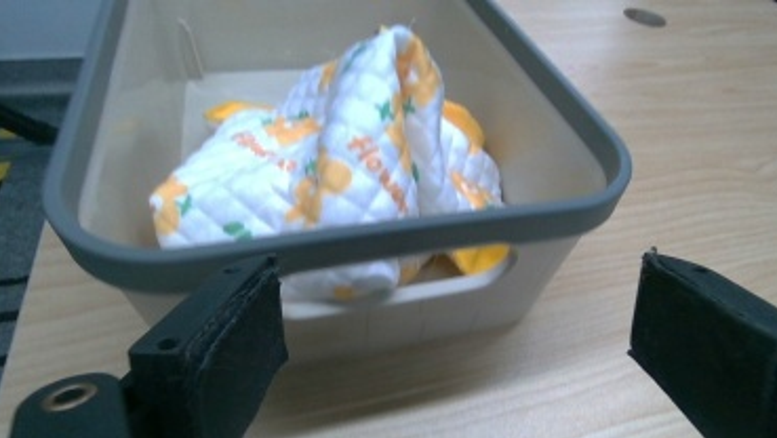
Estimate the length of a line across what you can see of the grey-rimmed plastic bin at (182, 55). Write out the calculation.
Real size ≈ 18.5 cm
Edges: (47, 180), (628, 180)
Size in pixels = 628 − 47 = 581 px
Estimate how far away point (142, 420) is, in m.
0.06
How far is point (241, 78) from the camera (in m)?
0.33
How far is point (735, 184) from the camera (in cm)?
32.3
